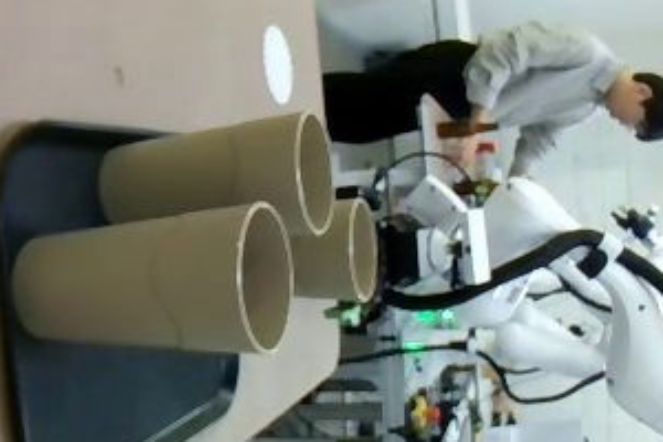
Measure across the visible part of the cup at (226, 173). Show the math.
True size ≈ 17.0 cm
Opposite edges: (100, 173), (330, 173)
Apparent size = 330 - 100 = 230 px
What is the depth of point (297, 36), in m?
1.052
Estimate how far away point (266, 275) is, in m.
0.493
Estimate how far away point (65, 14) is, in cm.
53.3
